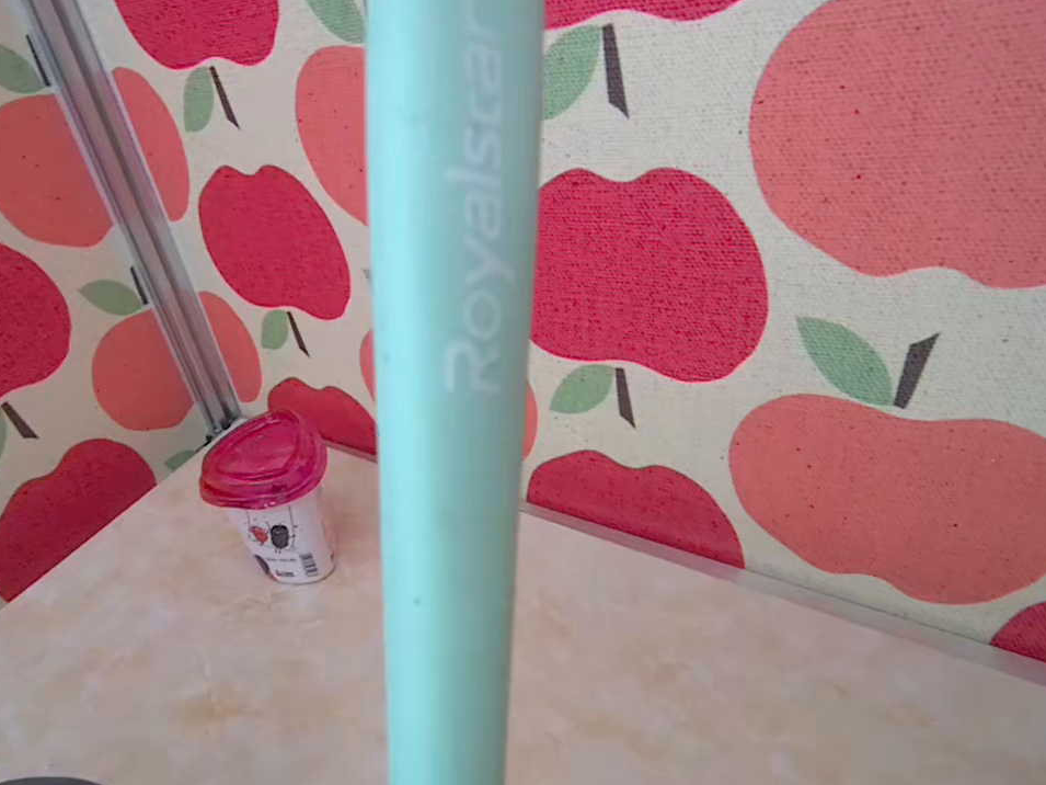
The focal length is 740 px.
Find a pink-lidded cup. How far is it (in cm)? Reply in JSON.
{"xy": [266, 467], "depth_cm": 54.1}
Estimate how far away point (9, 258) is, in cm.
65.9
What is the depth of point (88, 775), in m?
0.50
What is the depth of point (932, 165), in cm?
35.7
